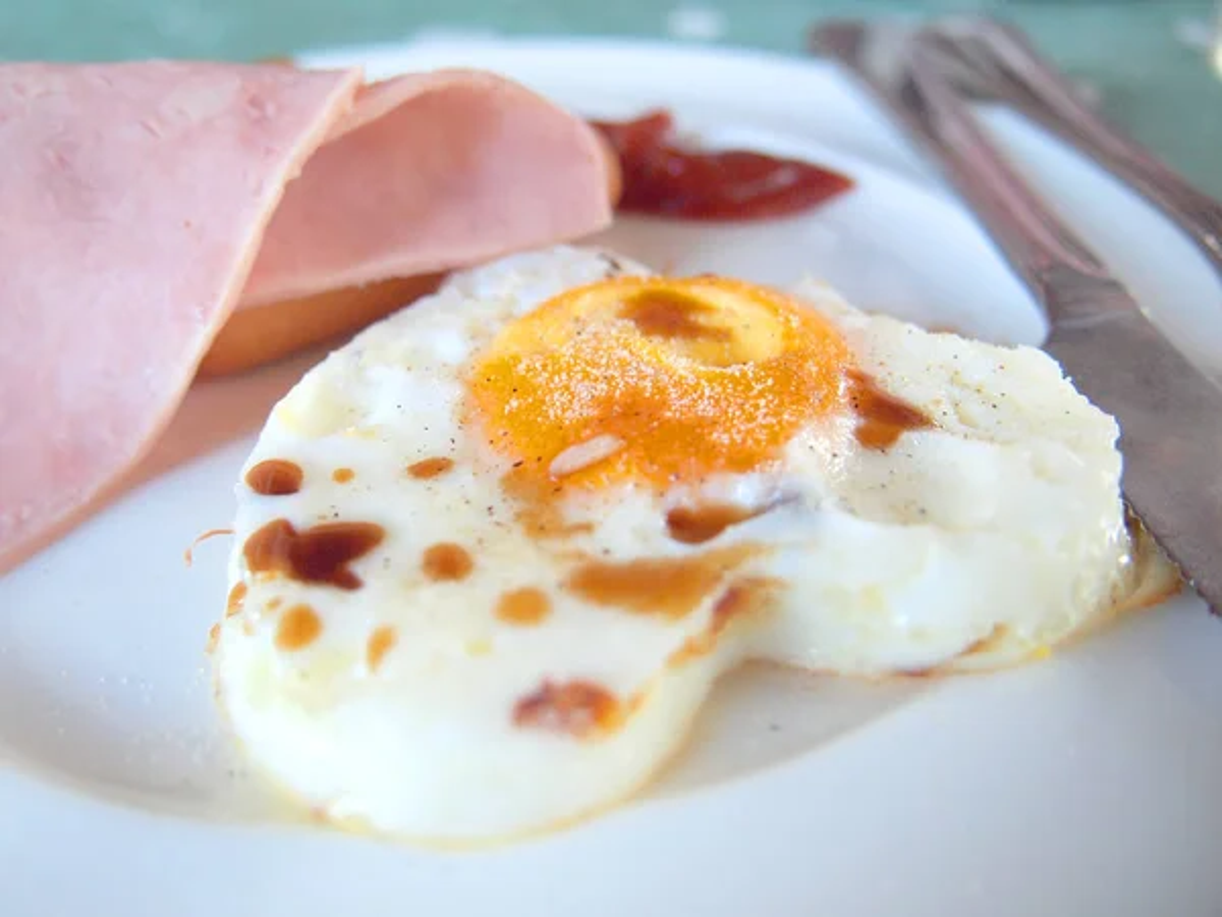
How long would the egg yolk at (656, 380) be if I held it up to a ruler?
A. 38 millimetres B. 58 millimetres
A
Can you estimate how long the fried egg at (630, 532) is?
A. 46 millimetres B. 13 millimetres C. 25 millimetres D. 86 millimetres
D
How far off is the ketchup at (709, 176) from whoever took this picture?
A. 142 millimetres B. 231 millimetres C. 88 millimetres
B
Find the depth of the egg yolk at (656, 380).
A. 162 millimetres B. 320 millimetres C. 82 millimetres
A
